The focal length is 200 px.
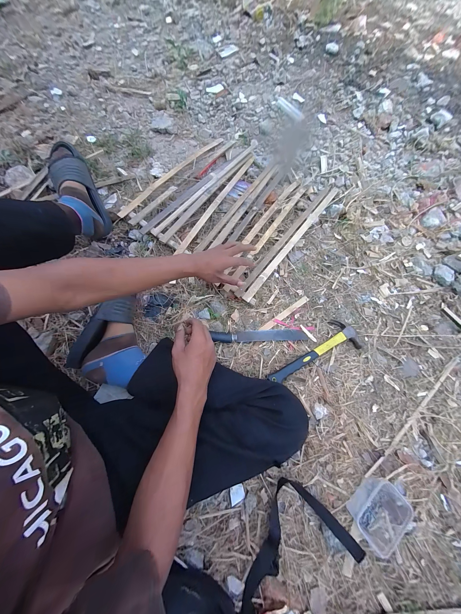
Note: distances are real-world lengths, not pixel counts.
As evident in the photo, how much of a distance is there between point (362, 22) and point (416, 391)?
150.0 centimetres

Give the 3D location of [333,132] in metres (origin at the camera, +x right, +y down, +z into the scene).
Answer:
(0.395, -0.670, 0.755)

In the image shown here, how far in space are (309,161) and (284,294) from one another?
1.762 feet

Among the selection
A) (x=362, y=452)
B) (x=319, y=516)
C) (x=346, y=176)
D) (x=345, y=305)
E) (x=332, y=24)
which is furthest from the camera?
(x=332, y=24)

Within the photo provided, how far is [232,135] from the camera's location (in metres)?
0.763

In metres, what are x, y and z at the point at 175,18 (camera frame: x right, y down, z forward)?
(-0.267, -1.400, 0.957)

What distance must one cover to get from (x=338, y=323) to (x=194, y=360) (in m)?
0.400

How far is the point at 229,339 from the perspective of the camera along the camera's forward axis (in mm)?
496

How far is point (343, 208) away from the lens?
648 mm

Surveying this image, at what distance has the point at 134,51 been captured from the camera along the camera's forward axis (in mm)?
895

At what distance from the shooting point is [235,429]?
338mm

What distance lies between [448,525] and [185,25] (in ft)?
6.444

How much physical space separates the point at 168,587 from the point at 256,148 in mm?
1168

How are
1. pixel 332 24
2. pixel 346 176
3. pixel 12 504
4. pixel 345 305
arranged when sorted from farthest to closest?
pixel 332 24 → pixel 346 176 → pixel 345 305 → pixel 12 504

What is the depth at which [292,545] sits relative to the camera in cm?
38.8

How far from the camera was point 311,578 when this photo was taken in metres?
0.376

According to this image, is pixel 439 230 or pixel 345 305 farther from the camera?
pixel 439 230

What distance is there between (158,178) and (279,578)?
1041 millimetres

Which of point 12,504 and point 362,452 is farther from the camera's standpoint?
point 362,452

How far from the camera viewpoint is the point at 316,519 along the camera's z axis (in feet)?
1.327

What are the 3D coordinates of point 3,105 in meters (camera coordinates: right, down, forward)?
(-0.917, -0.815, 0.797)

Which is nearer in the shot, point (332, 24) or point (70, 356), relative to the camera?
point (70, 356)

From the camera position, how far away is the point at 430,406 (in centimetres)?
47.6
